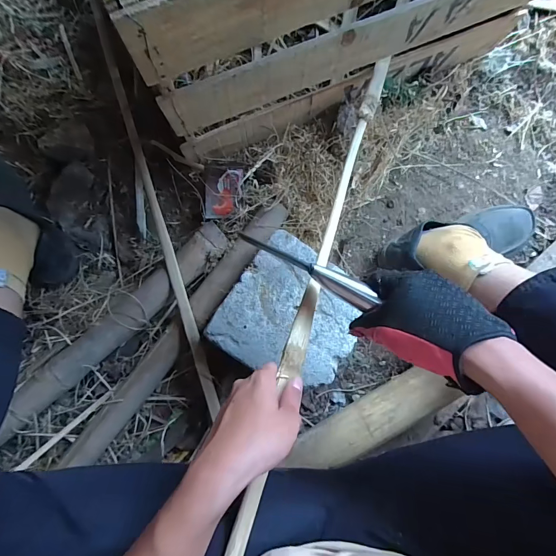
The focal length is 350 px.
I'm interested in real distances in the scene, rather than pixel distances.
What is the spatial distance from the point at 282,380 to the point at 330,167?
0.377 meters

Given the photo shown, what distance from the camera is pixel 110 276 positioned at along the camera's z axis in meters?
0.629

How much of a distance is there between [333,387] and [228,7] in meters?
0.538

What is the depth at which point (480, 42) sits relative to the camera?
1.951 ft

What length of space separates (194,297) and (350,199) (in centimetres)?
30.7

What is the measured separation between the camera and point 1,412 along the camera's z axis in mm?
409

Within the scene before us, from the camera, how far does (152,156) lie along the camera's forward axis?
1.993ft

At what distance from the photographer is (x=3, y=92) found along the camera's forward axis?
60.3cm

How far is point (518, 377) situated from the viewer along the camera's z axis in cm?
26.2

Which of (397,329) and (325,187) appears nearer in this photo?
(397,329)

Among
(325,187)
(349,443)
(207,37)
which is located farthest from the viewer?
(325,187)

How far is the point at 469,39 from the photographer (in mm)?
574

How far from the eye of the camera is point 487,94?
2.172 ft

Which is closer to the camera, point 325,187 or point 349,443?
point 349,443

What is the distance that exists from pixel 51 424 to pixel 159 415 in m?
0.174

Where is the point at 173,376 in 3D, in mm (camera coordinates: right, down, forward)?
(-170, 161, 577)

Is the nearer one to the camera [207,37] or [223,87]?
[207,37]

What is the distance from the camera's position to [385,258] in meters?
0.580

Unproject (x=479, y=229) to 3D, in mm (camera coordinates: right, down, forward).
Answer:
(318, -77, 549)

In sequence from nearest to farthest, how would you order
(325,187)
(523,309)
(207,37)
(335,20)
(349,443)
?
(207,37) < (523,309) < (349,443) < (325,187) < (335,20)

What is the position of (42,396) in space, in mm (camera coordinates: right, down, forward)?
(-369, 185, 556)

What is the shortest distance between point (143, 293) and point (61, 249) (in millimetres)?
148

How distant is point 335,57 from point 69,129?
1.523 feet
